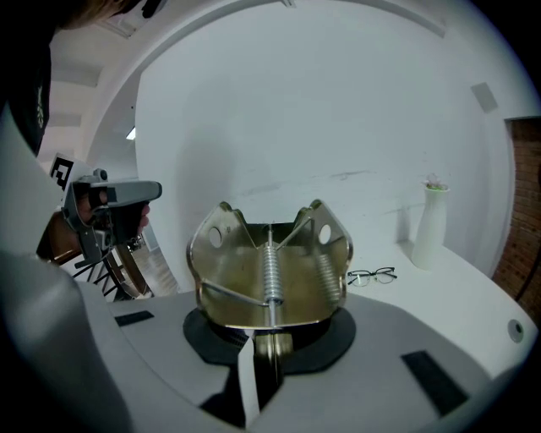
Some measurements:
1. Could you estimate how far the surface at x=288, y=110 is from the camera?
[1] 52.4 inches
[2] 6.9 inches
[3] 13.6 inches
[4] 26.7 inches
3
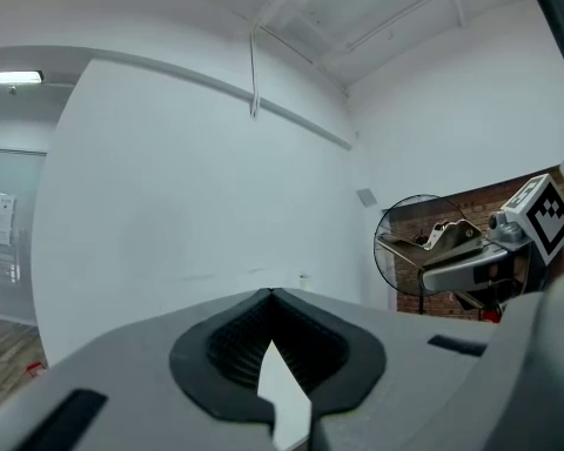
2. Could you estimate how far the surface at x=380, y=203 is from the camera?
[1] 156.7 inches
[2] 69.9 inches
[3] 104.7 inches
2
